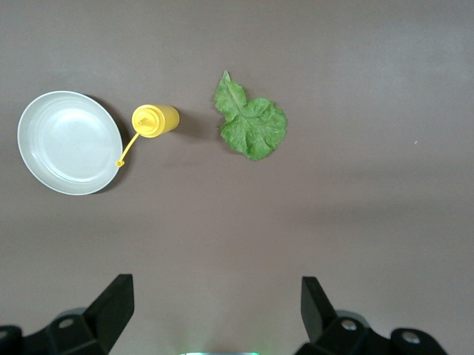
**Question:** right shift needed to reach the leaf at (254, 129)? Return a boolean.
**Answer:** true

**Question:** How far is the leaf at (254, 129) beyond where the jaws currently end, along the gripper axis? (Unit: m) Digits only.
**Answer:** 0.393

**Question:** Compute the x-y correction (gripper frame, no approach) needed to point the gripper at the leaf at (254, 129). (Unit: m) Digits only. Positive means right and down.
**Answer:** [0.044, -0.109]

